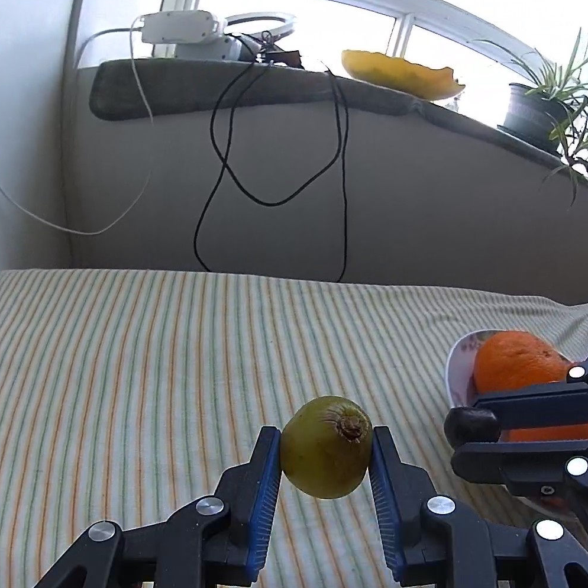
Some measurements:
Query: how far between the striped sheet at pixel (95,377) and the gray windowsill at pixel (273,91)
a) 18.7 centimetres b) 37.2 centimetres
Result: b) 37.2 centimetres
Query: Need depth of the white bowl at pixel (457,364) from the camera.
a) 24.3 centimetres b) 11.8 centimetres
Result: a) 24.3 centimetres
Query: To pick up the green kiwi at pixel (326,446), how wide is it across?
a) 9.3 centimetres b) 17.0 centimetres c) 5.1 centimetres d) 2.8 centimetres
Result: d) 2.8 centimetres
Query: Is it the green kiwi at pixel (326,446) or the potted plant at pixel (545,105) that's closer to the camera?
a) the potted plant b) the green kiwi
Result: b) the green kiwi
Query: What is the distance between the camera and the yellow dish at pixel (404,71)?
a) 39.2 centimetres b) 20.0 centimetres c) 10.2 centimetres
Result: a) 39.2 centimetres
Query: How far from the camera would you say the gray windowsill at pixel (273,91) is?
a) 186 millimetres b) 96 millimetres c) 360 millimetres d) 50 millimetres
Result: c) 360 millimetres
